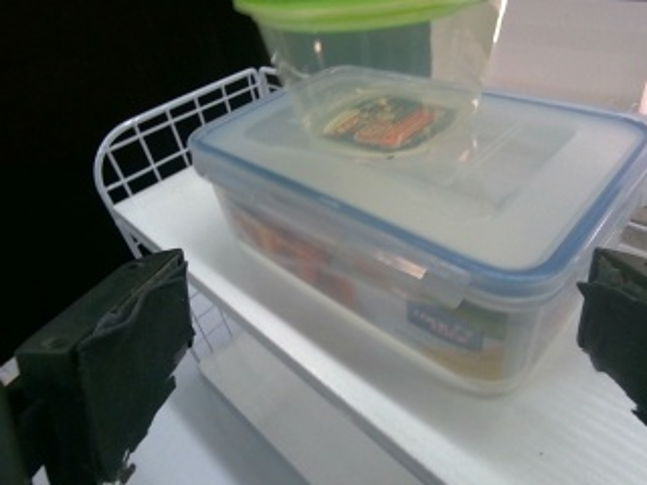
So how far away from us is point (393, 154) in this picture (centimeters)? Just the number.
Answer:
17.9
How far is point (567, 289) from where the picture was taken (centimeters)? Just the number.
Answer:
13.2
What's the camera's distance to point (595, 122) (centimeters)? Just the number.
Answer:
18.0
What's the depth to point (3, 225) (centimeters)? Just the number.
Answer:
105.4
